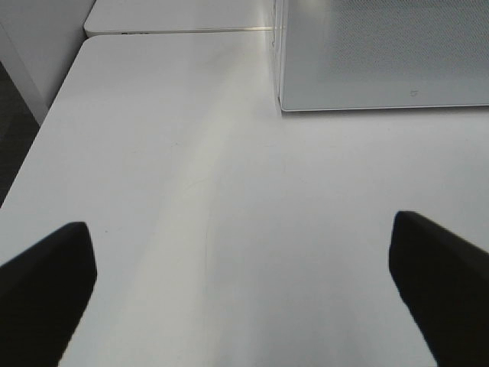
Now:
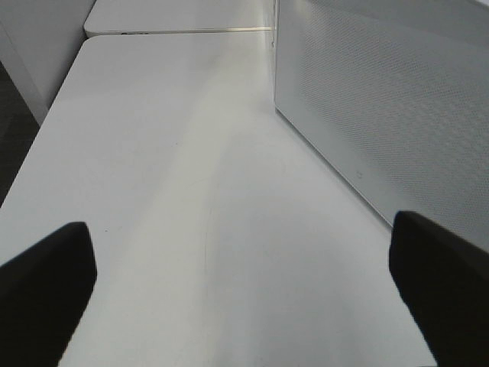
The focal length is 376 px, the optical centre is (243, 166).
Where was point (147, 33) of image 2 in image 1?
[147, 33]
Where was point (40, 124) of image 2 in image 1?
[40, 124]
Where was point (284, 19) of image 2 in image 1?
[285, 19]
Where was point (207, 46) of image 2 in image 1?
[207, 46]
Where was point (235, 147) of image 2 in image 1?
[236, 147]
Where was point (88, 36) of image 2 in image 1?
[88, 36]
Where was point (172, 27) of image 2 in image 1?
[172, 27]
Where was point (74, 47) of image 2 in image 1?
[74, 47]
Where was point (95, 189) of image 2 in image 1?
[95, 189]
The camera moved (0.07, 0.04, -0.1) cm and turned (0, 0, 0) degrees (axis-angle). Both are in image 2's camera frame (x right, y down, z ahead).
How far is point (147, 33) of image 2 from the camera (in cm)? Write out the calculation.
Same point in image 1: (147, 33)
Lens distortion: small
Without the rotation = (147, 33) rotated by (0, 0, 0) degrees = (147, 33)
Disparity in x = 147 - 147 = 0 px, too small to triangulate
Depth by eye: about 71.1 cm
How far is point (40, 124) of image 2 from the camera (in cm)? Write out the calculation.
Same point in image 1: (40, 124)
Lens distortion: small
Without the rotation = (40, 124) rotated by (0, 0, 0) degrees = (40, 124)
Disparity in x = 40 - 40 = 0 px, too small to triangulate
Depth by eye: about 62.6 cm
